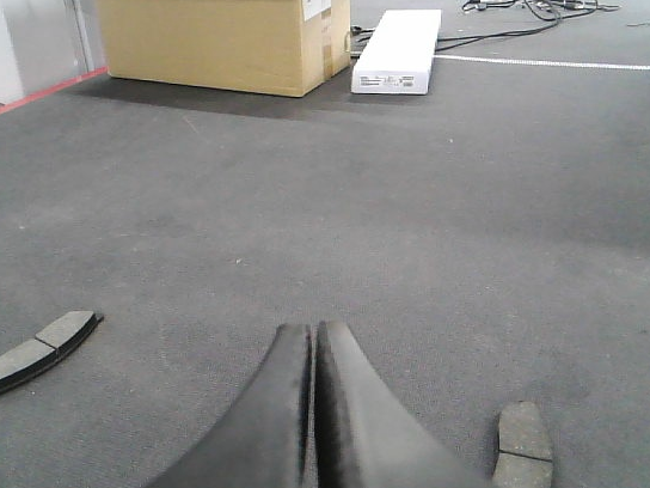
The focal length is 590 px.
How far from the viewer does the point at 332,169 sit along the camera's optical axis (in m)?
0.796

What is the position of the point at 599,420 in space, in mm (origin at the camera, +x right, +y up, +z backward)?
(190, -122, -423)

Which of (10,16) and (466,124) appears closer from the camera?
(466,124)

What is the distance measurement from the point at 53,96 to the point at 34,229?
1.834 ft

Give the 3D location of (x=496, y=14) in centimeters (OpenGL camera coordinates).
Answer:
(47.8, 63.9, -164.5)

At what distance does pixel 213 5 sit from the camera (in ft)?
3.391

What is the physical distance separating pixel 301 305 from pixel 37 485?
246 mm

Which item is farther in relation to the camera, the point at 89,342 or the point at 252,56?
the point at 252,56

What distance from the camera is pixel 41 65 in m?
1.191

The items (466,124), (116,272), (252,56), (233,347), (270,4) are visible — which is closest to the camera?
(233,347)

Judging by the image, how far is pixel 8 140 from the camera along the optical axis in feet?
3.055

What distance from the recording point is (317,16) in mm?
1048

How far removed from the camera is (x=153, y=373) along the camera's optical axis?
0.474 m

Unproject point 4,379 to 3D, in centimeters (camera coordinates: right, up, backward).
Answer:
(-24.7, -10.4, -45.9)

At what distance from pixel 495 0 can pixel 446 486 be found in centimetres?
195.2

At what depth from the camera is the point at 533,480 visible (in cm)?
36.8

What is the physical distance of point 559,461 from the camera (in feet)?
1.297

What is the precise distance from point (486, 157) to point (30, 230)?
587 millimetres

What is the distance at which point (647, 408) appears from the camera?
43.0 cm

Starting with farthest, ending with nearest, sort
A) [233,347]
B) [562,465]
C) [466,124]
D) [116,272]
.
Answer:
1. [466,124]
2. [116,272]
3. [233,347]
4. [562,465]

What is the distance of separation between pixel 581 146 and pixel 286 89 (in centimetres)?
50.9

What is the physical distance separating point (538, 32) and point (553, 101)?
534 mm
